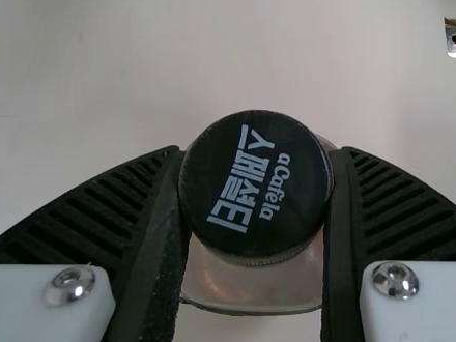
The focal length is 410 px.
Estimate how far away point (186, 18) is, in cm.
31.2
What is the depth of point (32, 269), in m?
0.069
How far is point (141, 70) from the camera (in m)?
0.291
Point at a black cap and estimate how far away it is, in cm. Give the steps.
Location: (256, 177)
Endpoints: (234, 261), (274, 112)
Apparent size = sqrt((274 - 234)^2 + (261 - 112)^2) = 154 px
Real size ≈ 4.2 cm
Distance from the camera = focal length * real size / apparent size = 410 * 4.2 / 154 = 11.2 cm
